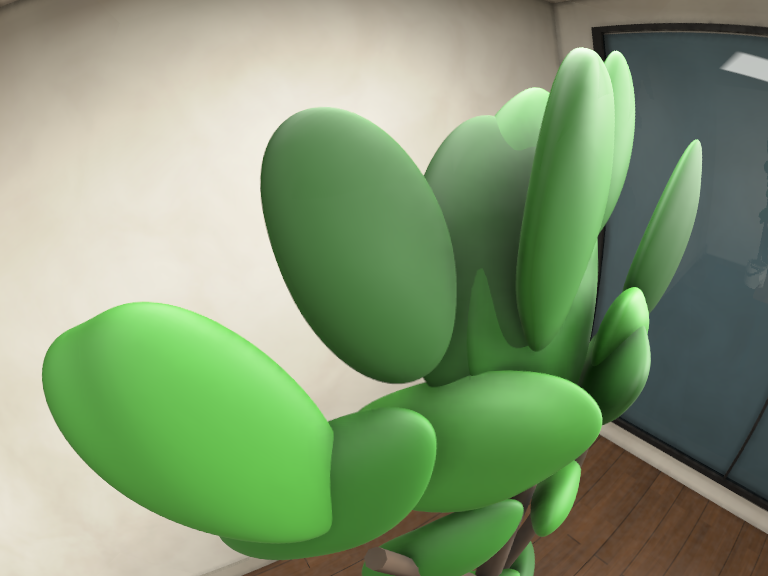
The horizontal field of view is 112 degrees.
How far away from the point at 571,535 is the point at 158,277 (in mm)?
2260

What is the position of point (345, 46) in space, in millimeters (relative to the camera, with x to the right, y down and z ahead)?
(-132, -827, 1161)

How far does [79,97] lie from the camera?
2.559ft

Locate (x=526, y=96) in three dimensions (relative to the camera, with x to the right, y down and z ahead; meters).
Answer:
(0.108, -0.145, 0.258)

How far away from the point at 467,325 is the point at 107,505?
1.715 m

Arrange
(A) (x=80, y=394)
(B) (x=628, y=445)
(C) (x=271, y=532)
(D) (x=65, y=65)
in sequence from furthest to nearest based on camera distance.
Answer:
1. (B) (x=628, y=445)
2. (D) (x=65, y=65)
3. (C) (x=271, y=532)
4. (A) (x=80, y=394)

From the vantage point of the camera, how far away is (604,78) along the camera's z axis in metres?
0.167

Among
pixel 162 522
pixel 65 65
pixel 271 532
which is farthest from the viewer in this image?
pixel 162 522

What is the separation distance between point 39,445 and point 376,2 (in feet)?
6.643

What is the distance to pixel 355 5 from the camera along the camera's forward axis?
1121mm

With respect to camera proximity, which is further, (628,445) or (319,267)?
(628,445)

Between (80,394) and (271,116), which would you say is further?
(271,116)

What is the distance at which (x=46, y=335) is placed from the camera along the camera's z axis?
0.908 metres

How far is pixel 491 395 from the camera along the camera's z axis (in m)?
0.259

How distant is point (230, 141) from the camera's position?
3.540 feet

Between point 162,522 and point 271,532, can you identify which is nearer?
point 271,532

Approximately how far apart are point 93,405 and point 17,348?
1274 mm

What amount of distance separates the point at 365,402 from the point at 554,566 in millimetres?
1322

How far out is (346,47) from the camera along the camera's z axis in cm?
116.4

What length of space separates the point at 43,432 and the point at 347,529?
1440 mm

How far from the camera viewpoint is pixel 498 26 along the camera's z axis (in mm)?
1460

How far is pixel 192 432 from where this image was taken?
0.503 ft

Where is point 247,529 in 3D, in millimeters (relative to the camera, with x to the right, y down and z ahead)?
(-76, 134, 180)
